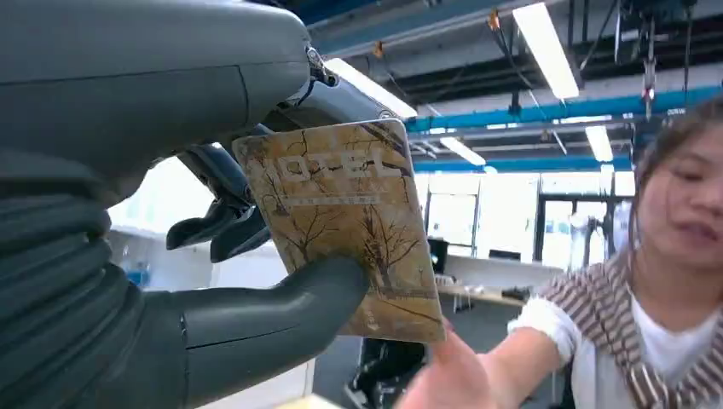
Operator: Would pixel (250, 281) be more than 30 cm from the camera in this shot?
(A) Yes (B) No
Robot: (A)
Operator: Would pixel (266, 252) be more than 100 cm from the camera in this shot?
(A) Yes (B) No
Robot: (B)
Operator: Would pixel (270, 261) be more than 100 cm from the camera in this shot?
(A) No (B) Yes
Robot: (A)
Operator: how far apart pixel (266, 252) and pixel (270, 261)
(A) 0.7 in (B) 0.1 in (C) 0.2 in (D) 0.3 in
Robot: (A)
